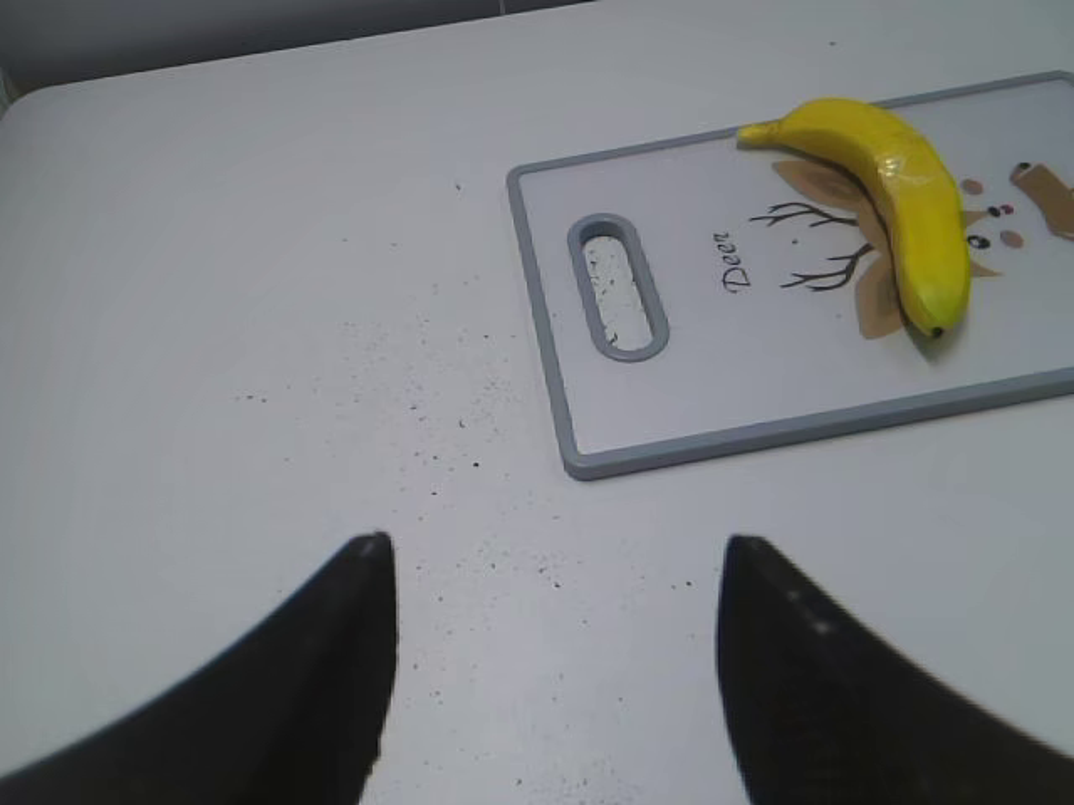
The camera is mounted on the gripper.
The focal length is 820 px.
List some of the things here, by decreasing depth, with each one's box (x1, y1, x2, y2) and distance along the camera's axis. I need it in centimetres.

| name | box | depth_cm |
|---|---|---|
| yellow banana | [737, 97, 970, 337] | 40.6 |
| white cutting board | [508, 74, 1074, 478] | 39.3 |

